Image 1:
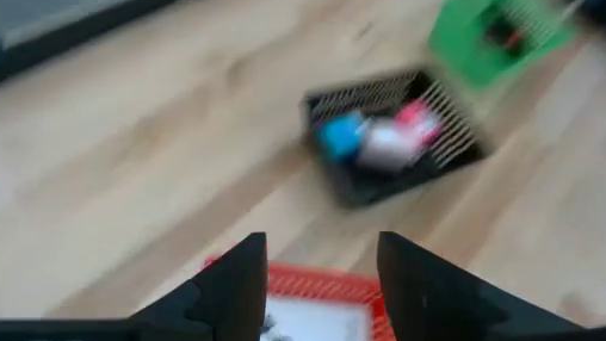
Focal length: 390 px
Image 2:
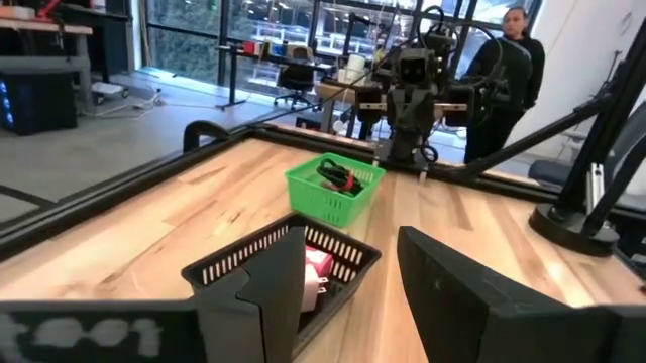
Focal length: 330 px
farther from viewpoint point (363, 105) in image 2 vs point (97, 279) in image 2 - point (363, 105) in image 2
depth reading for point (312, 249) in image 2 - 35 cm
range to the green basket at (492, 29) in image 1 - 46 cm
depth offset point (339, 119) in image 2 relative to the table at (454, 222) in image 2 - 186 cm
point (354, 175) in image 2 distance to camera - 59 cm
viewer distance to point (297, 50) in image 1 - 43 cm
